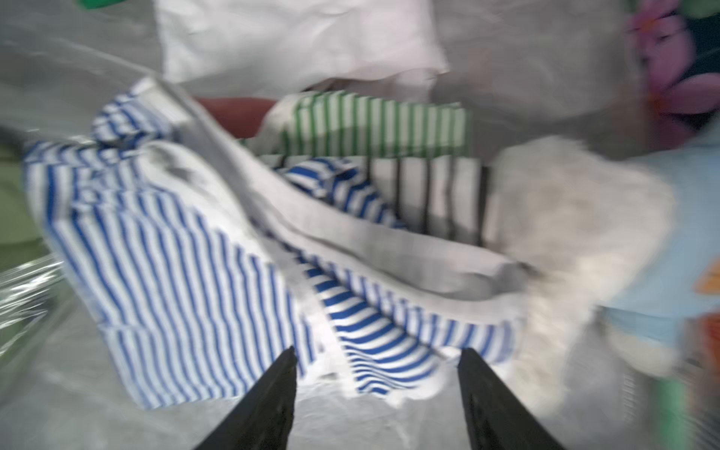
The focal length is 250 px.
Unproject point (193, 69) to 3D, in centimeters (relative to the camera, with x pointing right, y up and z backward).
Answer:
(-15.9, 12.9, -23.0)

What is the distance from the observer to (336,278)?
143 mm

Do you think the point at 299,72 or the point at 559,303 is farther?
the point at 299,72

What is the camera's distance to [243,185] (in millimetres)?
139

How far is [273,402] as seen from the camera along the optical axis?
72mm

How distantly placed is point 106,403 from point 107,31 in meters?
0.339

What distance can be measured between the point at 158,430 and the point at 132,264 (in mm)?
202

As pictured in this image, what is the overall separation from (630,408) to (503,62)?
34.0cm

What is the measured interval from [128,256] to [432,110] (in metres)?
0.207

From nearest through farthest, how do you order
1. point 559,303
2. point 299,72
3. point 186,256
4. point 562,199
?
point 562,199, point 186,256, point 559,303, point 299,72

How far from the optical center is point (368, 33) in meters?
0.217

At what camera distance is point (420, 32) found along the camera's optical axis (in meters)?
0.220

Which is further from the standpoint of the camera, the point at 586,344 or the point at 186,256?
the point at 586,344

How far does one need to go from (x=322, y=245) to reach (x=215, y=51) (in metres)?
0.214

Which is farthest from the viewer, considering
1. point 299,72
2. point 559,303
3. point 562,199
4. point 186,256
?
point 299,72

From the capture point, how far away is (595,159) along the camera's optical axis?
131mm

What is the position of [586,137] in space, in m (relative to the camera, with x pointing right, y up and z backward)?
(0.215, 0.076, -0.248)

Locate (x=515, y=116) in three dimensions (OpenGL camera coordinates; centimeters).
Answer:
(14.5, 9.5, -24.7)

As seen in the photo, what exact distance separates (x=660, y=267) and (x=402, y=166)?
18.1cm

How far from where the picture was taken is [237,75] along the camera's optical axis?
0.230 metres

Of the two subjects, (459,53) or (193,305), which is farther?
(459,53)

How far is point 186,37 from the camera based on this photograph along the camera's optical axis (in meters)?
0.230

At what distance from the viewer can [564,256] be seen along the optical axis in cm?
13.1
